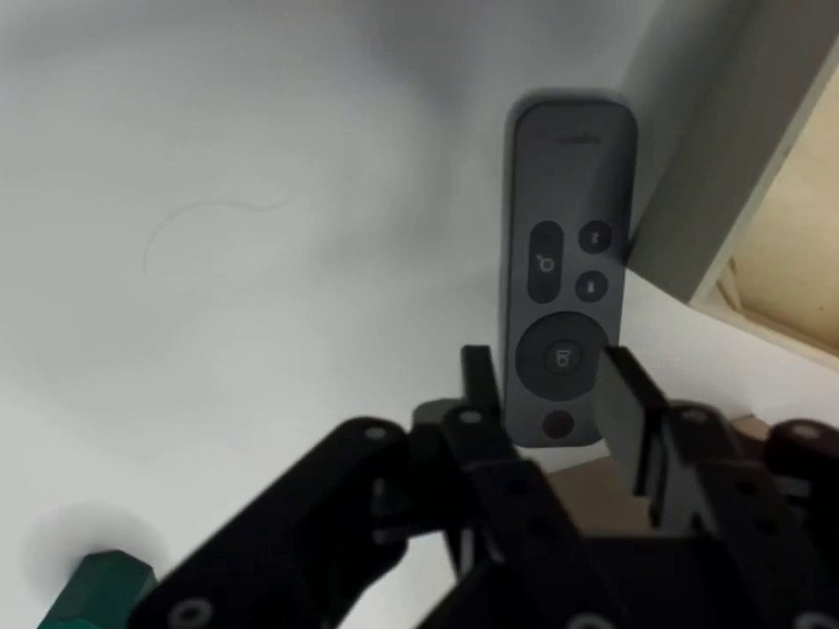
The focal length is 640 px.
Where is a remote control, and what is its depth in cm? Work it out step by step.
Position in the image: (568, 188)
Endpoints: (543, 447), (576, 93)
Apparent span = √((576 - 543)² + (447 - 93)²) = 356 px
True span ≈ 14.3 cm
Distance = focal length × true span / apparent span = 640 × 14.3 / 356 = 25.7 cm
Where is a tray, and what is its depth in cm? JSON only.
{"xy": [737, 218], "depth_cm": 19.2}
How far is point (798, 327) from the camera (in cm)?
26.8
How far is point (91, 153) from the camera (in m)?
0.230
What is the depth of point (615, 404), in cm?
15.2
